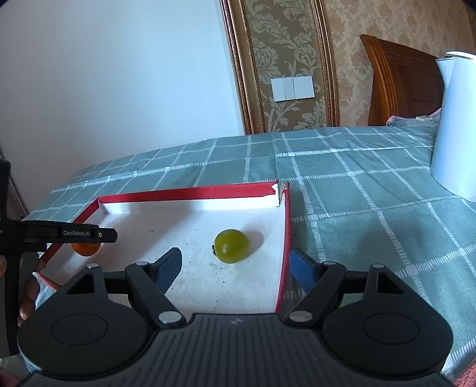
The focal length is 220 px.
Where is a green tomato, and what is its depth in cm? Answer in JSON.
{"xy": [232, 246], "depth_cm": 20.5}
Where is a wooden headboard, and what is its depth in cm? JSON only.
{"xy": [407, 87], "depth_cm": 73.3}
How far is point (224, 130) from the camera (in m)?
0.863
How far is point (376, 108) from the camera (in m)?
0.805
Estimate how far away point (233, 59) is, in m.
0.651
